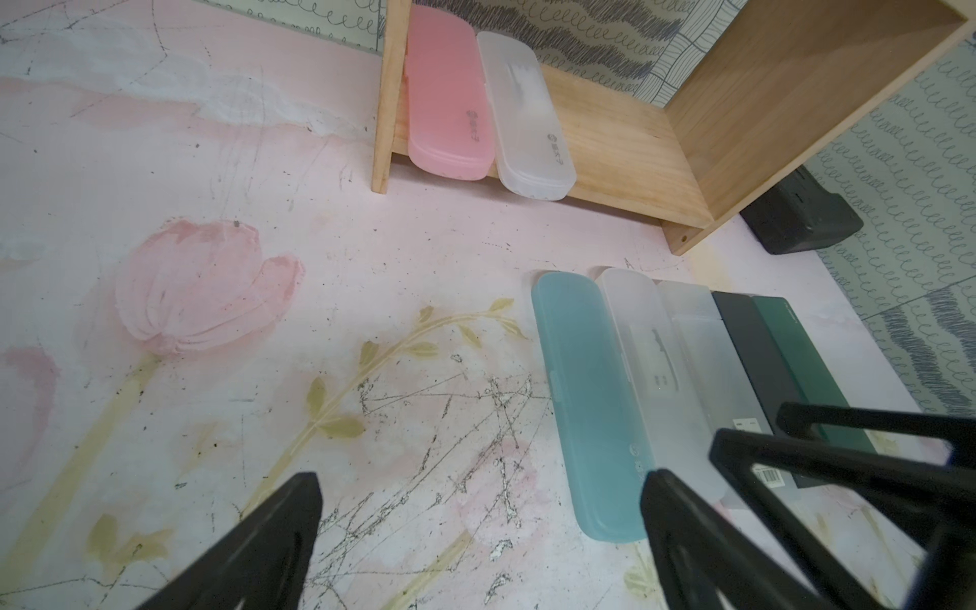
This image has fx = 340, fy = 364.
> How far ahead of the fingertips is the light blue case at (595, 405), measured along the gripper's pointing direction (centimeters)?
Looking down the gripper's axis, the fingertips are behind the light blue case at (595, 405) by 16.2 cm.
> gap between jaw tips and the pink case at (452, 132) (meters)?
Distance from the claw tips to the pink case at (452, 132) is estimated at 0.266 m.
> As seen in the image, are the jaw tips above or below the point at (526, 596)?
In the image, the jaw tips are above the point at (526, 596).
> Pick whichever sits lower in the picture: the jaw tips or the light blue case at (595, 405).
The jaw tips are lower in the picture.
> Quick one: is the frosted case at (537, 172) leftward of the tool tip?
no
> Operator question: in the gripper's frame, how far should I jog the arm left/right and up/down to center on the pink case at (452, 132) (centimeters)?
In the tool frame, pointing the fingers straight at the pink case at (452, 132) calls for a shift of 2.4 cm to the left and 7.3 cm up.
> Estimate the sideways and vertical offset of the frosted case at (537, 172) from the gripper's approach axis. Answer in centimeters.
Aligning the claw with the frosted case at (537, 172) in the end effector's frame takes 4.9 cm to the right and 4.3 cm up.
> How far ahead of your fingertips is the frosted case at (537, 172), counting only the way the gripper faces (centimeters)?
Measured along the approach axis, the fingertips are short of the frosted case at (537, 172) by 25.6 cm.
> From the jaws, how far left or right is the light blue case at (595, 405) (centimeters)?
Relative to the jaws, the side-to-side position of the light blue case at (595, 405) is 9.8 cm to the right.
